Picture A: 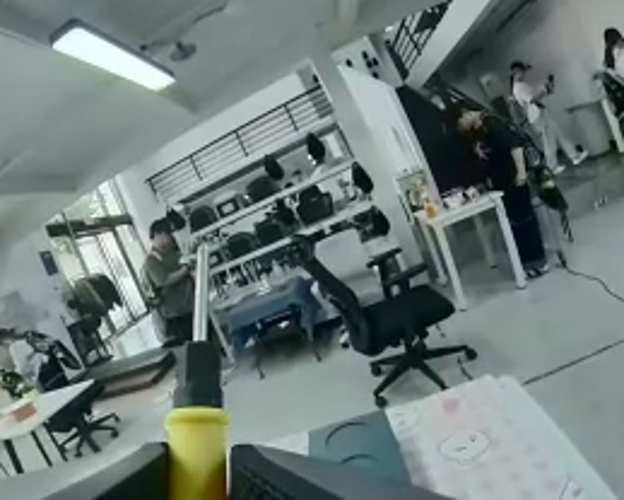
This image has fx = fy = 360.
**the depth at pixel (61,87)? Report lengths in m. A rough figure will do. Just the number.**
2.2

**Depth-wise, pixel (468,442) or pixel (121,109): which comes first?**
pixel (468,442)

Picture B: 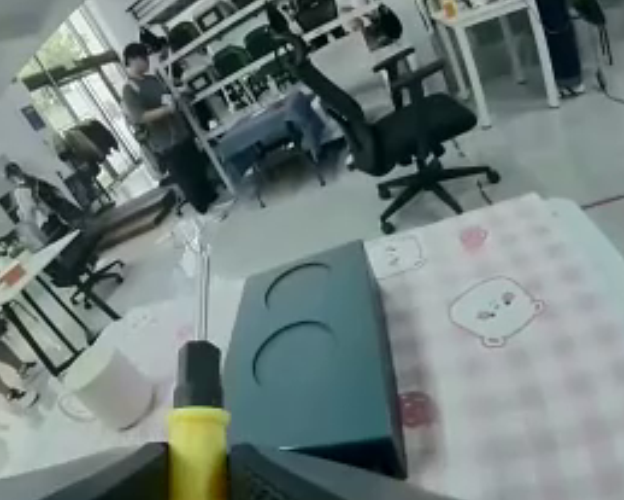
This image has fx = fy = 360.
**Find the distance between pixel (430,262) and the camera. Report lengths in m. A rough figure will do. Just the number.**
0.4

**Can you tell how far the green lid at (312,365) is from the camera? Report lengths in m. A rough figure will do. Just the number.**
0.3

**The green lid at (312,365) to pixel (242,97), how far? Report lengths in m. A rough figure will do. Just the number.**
3.8

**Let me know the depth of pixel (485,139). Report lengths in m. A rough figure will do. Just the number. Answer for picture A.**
2.7

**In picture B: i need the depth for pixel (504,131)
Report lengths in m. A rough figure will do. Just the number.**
2.3

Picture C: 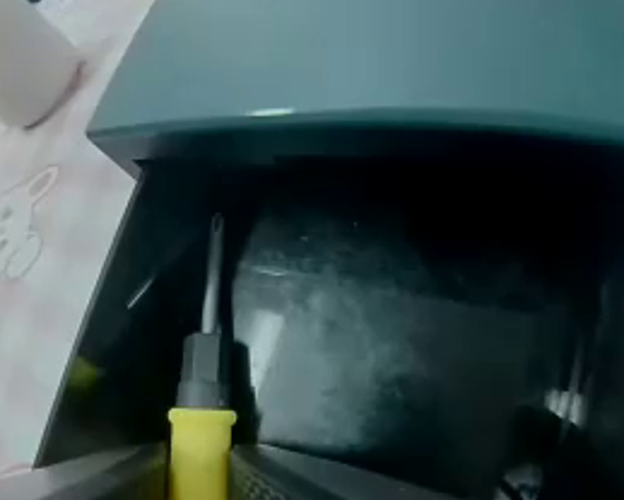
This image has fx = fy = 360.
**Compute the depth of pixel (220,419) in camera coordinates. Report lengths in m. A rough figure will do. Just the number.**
0.1

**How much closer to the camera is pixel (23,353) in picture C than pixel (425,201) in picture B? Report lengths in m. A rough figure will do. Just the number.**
1.9

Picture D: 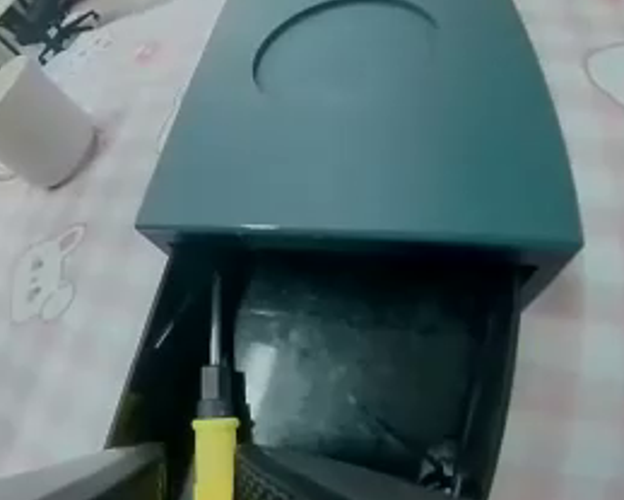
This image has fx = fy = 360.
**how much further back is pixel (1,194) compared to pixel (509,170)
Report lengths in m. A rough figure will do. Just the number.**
0.2

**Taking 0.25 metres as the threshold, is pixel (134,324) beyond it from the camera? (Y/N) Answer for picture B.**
Y

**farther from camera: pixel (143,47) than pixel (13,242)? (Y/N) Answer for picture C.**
N

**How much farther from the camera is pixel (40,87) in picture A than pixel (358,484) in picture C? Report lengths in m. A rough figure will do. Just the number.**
1.9

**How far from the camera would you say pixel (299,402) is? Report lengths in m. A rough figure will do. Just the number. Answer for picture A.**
2.4

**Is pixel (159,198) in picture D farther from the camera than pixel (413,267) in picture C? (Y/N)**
Y

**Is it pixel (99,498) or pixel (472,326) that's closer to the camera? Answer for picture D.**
pixel (99,498)

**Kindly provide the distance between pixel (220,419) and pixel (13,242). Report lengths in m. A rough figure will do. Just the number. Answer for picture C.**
0.2

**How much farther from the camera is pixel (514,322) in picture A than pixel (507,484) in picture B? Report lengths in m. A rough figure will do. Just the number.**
2.2

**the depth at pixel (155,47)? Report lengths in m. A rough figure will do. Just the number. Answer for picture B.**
2.7

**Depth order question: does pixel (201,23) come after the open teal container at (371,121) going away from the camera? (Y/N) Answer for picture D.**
Y

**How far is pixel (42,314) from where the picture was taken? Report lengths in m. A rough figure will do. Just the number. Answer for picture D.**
0.2

